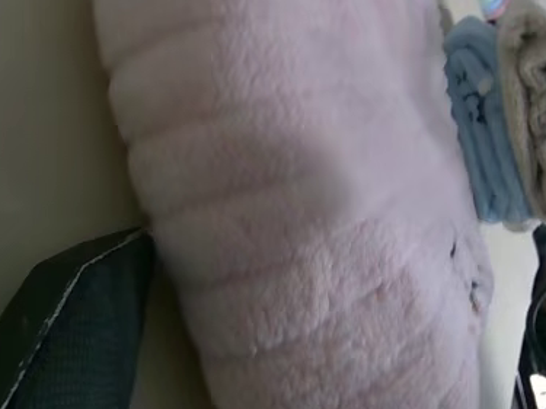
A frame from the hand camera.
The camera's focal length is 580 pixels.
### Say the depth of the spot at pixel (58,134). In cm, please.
8.5 cm

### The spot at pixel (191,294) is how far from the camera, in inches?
3.5 in

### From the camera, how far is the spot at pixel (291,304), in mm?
85 mm

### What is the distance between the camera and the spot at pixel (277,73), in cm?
8.5 cm

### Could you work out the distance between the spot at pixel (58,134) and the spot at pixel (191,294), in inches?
1.2 in

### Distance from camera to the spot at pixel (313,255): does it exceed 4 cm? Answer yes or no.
yes

